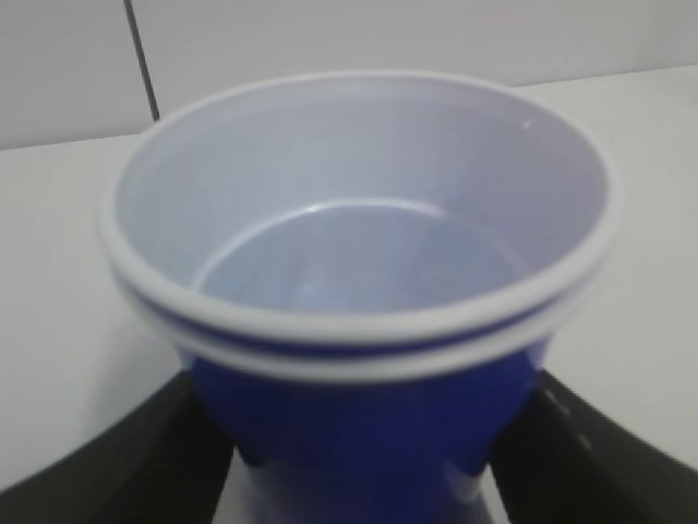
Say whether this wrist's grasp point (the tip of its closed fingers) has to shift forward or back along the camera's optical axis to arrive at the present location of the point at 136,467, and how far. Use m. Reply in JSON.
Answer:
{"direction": "back", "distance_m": 0.047}

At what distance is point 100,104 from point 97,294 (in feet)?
0.451

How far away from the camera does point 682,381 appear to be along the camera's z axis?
0.156 meters

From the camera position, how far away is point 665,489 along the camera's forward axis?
0.220 feet

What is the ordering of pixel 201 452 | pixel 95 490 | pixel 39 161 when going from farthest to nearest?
1. pixel 39 161
2. pixel 201 452
3. pixel 95 490

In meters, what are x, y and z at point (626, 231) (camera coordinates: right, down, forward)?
(0.110, -0.005, 0.214)

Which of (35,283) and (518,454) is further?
(35,283)

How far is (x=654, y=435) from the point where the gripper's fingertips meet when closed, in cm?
8.4

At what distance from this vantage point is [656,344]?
6.60 inches

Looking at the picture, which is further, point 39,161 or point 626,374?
point 39,161

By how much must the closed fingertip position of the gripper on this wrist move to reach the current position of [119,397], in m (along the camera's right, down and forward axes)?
(-0.069, 0.013, 0.038)

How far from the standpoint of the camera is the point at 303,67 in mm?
303

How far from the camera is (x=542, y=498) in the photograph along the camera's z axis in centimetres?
9.0

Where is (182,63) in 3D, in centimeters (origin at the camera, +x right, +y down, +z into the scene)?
(-8.8, -9.5, 28.6)

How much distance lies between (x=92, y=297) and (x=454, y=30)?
23.9 cm

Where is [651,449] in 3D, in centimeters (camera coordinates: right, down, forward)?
(4.3, 2.9, 7.7)

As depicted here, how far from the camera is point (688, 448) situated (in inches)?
5.45

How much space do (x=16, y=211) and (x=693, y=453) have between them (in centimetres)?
26.4

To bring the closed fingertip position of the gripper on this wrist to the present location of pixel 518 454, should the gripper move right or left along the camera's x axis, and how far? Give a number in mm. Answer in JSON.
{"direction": "right", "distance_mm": 29}

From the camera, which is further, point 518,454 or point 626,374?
point 626,374

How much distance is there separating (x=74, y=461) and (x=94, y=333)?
115 mm

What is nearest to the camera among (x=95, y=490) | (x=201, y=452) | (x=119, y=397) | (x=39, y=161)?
(x=95, y=490)

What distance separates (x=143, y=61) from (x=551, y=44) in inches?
9.33

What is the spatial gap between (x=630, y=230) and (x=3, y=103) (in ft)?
0.989

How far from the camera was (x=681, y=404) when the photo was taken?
0.490 ft

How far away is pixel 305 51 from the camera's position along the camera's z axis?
298 millimetres

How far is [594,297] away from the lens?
18.6cm
